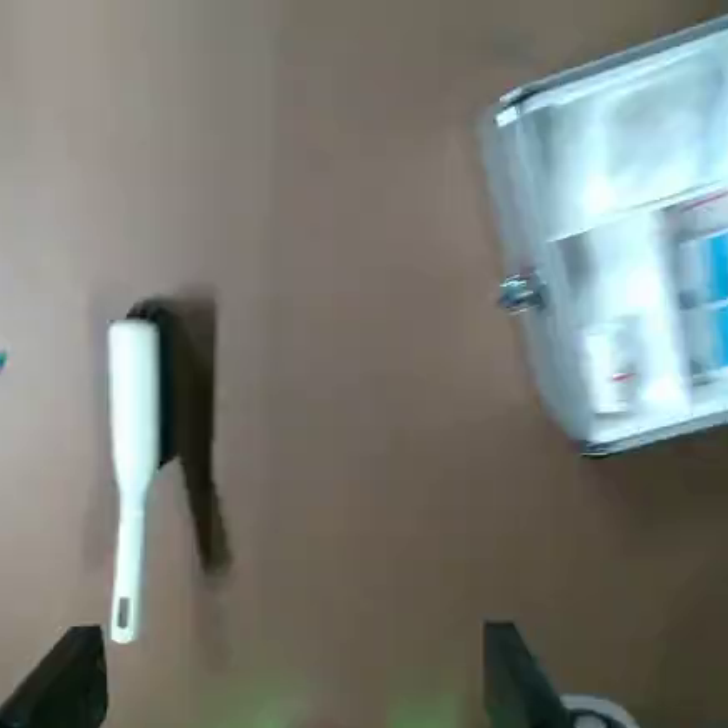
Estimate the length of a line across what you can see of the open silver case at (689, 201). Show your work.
Real size ~ 25.1 cm
Edge pixels: (668, 35), (719, 423)
Apparent size = sqrt((719 - 668)**2 + (423 - 35)**2) = 391 px
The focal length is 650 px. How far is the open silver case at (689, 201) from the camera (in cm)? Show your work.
Distance from the camera = focal length * real size / apparent size = 650 * 25.1 / 391 = 41.7 cm
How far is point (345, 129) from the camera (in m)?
0.498
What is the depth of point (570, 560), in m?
0.601
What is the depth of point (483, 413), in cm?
56.2
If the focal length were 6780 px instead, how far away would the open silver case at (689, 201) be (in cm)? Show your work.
Distance from the camera = focal length * real size / apparent size = 6780 * 25.1 / 391 = 435.2 cm
